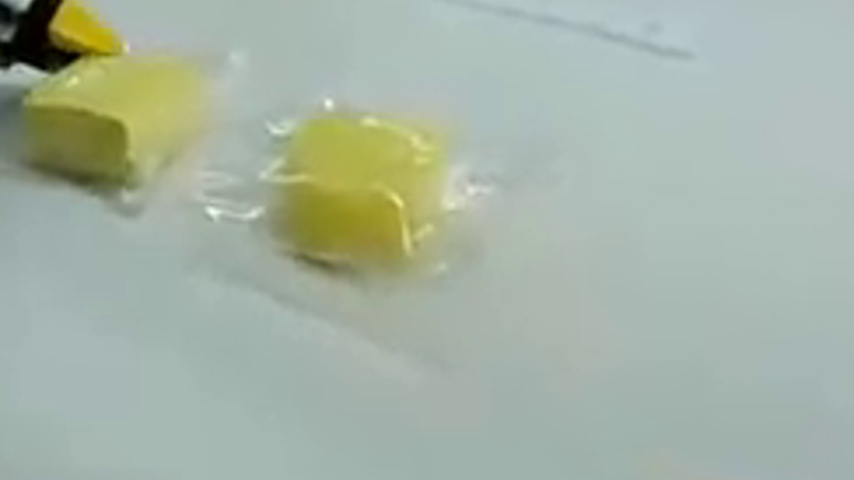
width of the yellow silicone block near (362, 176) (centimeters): 7
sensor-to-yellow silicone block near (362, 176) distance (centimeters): 32
